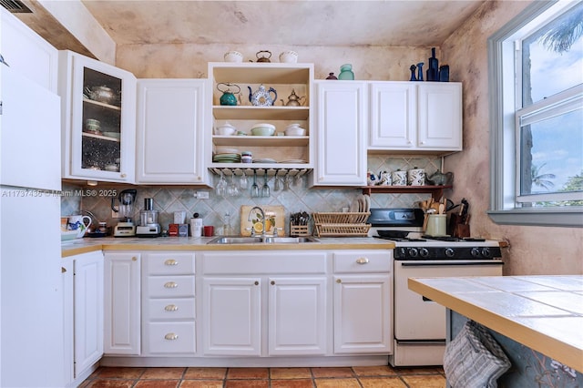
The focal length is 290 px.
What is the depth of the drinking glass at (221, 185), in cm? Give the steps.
Edges: (222, 171), (220, 195)
Real span ≈ 21.4 cm
Span in the image = √((222 − 220)² + (195 − 171)²) = 24 px
Distance from the camera = focal length × real span ÷ span in the image = 290 × 21.4 ÷ 24 = 258.6 cm
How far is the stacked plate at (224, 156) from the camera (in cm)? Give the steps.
Edges: (212, 155), (240, 155)
Real span ≈ 22.6 cm
Span in the image = 240 − 212 = 28 px
Distance from the camera = focal length × real span ÷ span in the image = 290 × 22.6 ÷ 28 = 234.1 cm
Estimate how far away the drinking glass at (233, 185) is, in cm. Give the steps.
Edges: (232, 172), (237, 194)
Real span ≈ 19.9 cm
Span in the image = √((237 − 232)² + (194 − 172)²) = 23 px
Distance from the camera = focal length × real span ÷ span in the image = 290 × 19.9 ÷ 23 = 250.9 cm
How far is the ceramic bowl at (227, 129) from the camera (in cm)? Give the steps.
Edges: (215, 130), (236, 130)
Real span ≈ 17.2 cm
Span in the image = 236 − 215 = 21 px
Distance from the camera = focal length × real span ÷ span in the image = 290 × 17.2 ÷ 21 = 237.5 cm
